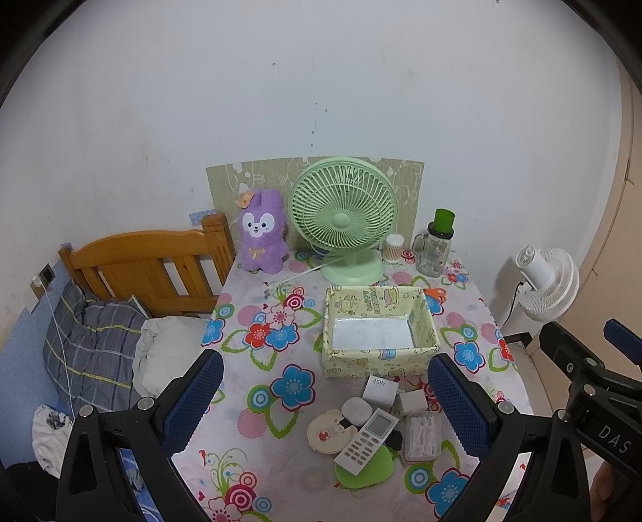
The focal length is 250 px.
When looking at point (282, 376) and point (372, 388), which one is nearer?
point (372, 388)

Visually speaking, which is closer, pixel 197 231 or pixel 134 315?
pixel 197 231

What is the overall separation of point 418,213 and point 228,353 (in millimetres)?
628

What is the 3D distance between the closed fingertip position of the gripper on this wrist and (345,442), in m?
0.305

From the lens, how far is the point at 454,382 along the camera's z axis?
0.270 feet

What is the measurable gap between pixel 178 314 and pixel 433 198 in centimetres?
102.3

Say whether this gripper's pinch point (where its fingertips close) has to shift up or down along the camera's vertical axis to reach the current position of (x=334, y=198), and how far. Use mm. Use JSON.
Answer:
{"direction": "up", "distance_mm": 182}

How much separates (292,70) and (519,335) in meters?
1.731

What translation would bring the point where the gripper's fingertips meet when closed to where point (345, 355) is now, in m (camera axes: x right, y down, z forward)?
(0.033, 0.081, 0.237)

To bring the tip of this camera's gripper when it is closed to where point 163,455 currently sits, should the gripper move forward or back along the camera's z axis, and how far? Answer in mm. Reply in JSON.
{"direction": "back", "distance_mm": 86}

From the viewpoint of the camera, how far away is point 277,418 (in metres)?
0.377

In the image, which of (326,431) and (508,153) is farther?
(508,153)

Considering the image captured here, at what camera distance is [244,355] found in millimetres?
474

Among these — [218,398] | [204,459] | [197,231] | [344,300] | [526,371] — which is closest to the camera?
[204,459]

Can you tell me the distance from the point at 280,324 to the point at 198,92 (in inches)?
24.42

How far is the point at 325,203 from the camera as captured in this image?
0.433m

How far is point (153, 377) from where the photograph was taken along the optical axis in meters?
0.481

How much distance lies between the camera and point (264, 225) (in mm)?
607

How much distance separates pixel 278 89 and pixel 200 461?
78.4 cm

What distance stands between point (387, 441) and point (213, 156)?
0.747m

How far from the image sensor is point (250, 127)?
509 millimetres

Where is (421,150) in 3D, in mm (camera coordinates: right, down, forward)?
(257, -344, 553)

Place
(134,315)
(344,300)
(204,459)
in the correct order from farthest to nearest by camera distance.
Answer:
(134,315) → (344,300) → (204,459)

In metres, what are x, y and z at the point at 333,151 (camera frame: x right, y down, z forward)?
(0.024, -0.326, 0.563)

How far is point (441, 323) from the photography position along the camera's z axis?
20.54 inches

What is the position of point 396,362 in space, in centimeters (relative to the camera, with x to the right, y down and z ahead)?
(12.1, 13.6, 38.3)

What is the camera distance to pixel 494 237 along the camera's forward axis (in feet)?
2.366
